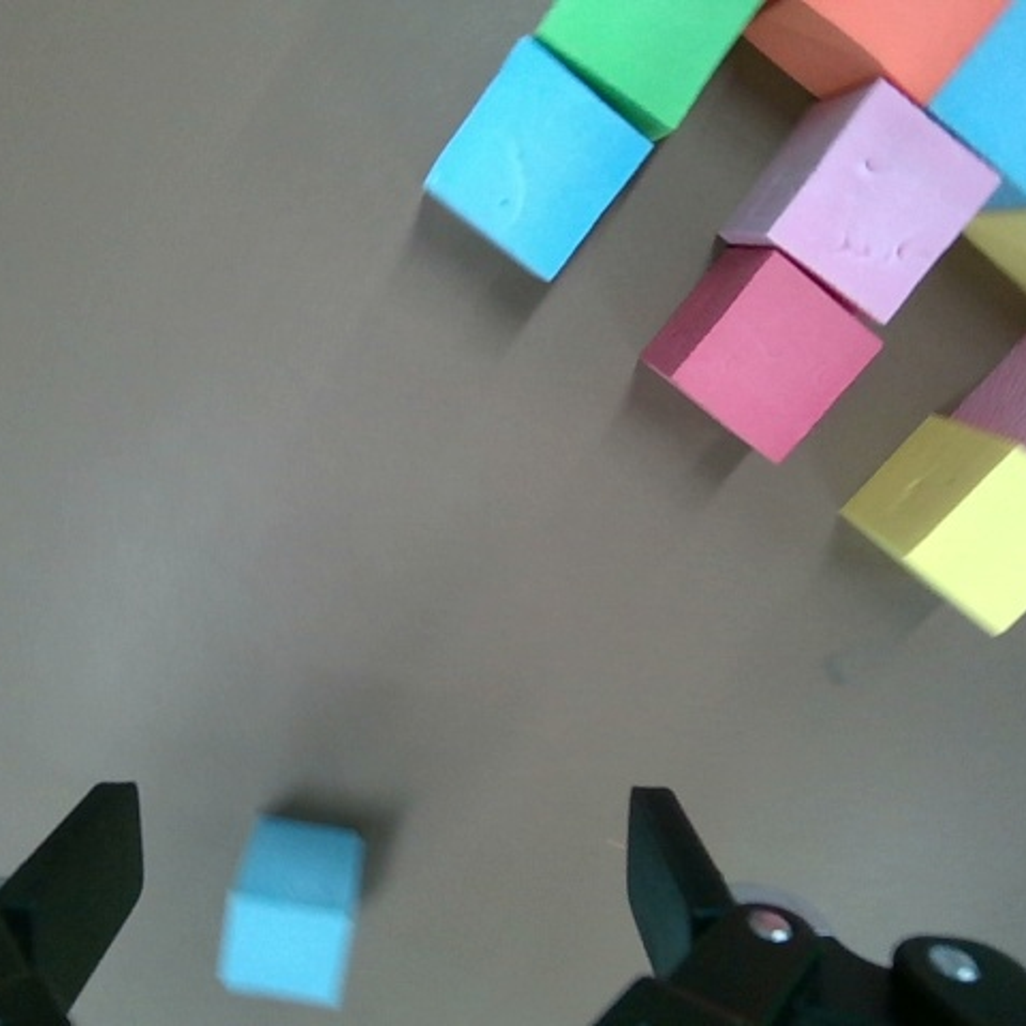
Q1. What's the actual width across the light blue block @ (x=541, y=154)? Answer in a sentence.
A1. The breadth of the light blue block @ (x=541, y=154) is about 5.8 cm.

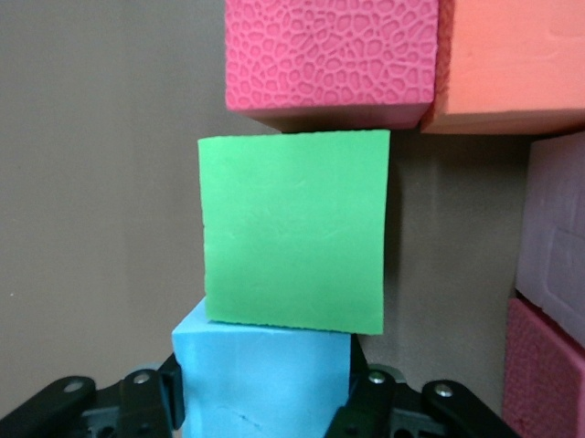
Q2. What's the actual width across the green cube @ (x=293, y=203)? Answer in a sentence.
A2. The breadth of the green cube @ (x=293, y=203) is about 5.6 cm.

